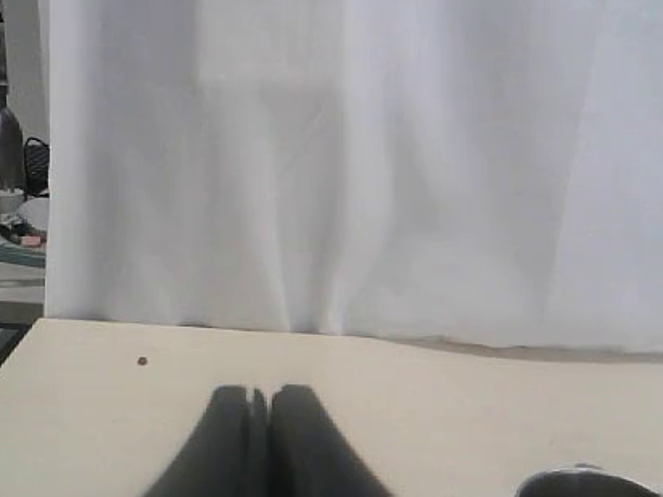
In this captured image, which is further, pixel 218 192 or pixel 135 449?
pixel 218 192

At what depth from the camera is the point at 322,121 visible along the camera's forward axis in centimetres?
64.8

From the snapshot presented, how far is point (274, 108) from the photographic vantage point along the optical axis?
0.65 meters

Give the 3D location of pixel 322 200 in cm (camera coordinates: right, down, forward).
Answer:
(-0.8, -4.1, 67.4)

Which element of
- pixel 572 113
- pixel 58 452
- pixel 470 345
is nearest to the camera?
pixel 58 452

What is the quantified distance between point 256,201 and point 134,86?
138 millimetres

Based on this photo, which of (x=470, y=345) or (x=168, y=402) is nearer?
(x=168, y=402)

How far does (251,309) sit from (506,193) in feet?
0.79

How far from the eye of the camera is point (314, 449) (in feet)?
0.31

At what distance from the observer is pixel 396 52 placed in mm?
637

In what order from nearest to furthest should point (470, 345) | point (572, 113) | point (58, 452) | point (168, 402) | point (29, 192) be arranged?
point (58, 452) → point (168, 402) → point (572, 113) → point (470, 345) → point (29, 192)

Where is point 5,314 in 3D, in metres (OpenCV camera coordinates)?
(-0.331, 0.067, 0.785)

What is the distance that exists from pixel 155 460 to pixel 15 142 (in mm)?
663

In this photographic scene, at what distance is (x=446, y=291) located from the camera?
703 mm

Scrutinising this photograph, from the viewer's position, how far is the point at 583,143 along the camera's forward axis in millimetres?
663

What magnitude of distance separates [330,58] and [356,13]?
0.04 metres

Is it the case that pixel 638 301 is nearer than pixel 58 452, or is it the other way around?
pixel 58 452

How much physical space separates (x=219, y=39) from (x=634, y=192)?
1.185ft

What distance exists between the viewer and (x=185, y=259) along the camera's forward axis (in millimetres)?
693

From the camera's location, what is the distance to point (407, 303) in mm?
708

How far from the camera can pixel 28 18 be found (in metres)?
1.20

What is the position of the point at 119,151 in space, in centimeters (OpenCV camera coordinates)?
(-17.8, -8.1, 65.9)

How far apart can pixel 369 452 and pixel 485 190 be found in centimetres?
25.0
